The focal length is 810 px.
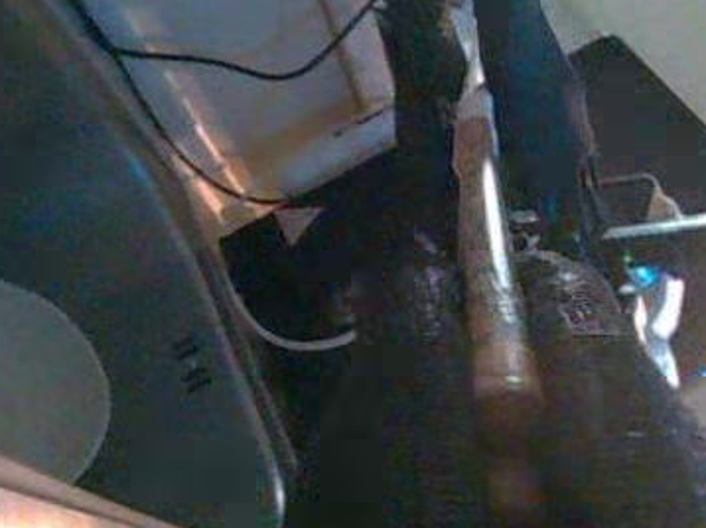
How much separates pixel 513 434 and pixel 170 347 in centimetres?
56.4

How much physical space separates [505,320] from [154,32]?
65.8 centimetres

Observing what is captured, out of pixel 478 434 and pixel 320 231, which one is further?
pixel 320 231

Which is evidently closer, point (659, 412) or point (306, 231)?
point (659, 412)

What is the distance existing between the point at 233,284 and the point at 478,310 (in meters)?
0.63

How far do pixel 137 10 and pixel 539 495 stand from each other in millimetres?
655

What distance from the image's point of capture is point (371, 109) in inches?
33.09

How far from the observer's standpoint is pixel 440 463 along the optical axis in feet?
0.21

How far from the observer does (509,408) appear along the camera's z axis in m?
0.07

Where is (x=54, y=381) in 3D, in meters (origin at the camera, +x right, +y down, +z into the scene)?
(-0.208, 0.082, 0.568)

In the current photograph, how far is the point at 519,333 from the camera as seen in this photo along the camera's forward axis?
74mm

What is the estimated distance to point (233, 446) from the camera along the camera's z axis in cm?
56.9

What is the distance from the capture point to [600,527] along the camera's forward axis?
60 mm

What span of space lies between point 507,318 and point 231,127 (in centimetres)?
75.9

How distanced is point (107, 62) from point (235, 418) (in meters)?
0.31

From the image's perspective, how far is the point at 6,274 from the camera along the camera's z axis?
0.61 m

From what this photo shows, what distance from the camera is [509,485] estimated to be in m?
0.07

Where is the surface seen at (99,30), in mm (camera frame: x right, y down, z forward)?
(-205, -188, 643)

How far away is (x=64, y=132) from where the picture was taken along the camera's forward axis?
581mm

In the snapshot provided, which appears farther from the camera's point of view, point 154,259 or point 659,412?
point 154,259

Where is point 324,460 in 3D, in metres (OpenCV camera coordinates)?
(-0.002, 0.016, 0.067)
